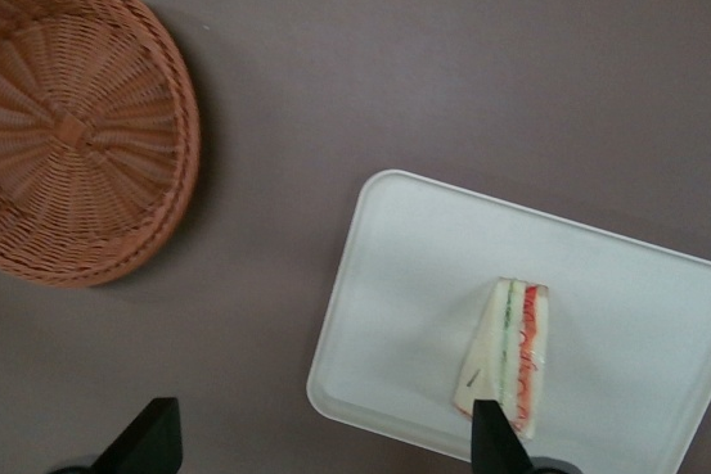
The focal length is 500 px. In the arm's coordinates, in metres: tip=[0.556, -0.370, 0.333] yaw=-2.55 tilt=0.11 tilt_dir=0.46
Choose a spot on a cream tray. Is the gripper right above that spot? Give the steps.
Cream tray: pixel (415, 265)
Where the gripper would land: (390, 248)
Error right in the image ~ 0.025 m
Error up in the image ~ -0.017 m
Image right, in the arm's axes = (cos(yaw), sin(yaw)) = (cos(-2.55), sin(-2.55)) = (-0.830, -0.558)
Image up, in the arm's axes = (-sin(yaw), cos(yaw)) = (0.558, -0.830)
Move = error right * image right + error up * image up = 0.025 * (-0.830, -0.558) + (-0.017) * (0.558, -0.830) = (-0.030, 0.000) m
Goal = tip + move = (0.556, -0.370) + (-0.030, 0.000) = (0.526, -0.370) m
Length of the move = sqrt((-0.030)**2 + 0.000**2) = 0.030 m
Lined up (within 0.02 m)? 0.030 >= 0.02, so no
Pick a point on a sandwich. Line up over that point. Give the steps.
Sandwich: pixel (514, 361)
Where the gripper would land: (390, 248)
Error right in the image ~ 0.111 m
Error up in the image ~ -0.089 m
Image right, in the arm's axes = (cos(yaw), sin(yaw)) = (cos(-2.55), sin(-2.55)) = (-0.830, -0.558)
Image up, in the arm's axes = (-sin(yaw), cos(yaw)) = (0.558, -0.830)
Move = error right * image right + error up * image up = 0.111 * (-0.830, -0.558) + (-0.089) * (0.558, -0.830) = (-0.142, 0.012) m
Goal = tip + move = (0.556, -0.370) + (-0.142, 0.012) = (0.414, -0.358) m
Length of the move = sqrt((-0.142)**2 + 0.012**2) = 0.143 m
Lined up before moving (within 0.02 m)? 0.143 >= 0.02, so no
